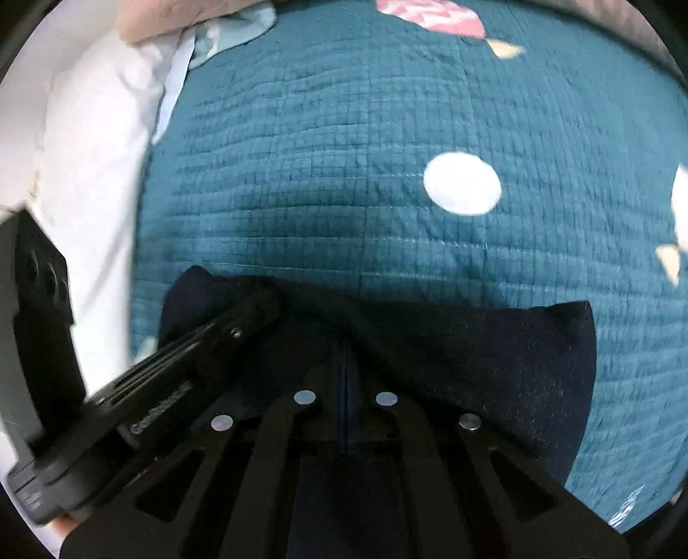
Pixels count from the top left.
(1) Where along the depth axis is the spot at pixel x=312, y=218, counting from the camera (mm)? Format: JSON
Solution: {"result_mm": 149}
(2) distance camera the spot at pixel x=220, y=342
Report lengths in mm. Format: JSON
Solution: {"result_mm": 106}
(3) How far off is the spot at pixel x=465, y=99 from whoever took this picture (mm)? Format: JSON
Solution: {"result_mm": 115}
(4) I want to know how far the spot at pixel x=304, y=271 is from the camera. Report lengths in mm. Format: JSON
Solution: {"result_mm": 153}
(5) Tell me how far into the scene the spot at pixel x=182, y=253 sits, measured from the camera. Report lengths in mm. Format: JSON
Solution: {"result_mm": 190}
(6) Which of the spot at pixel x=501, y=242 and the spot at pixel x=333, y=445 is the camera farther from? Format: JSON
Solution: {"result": "spot at pixel x=501, y=242"}
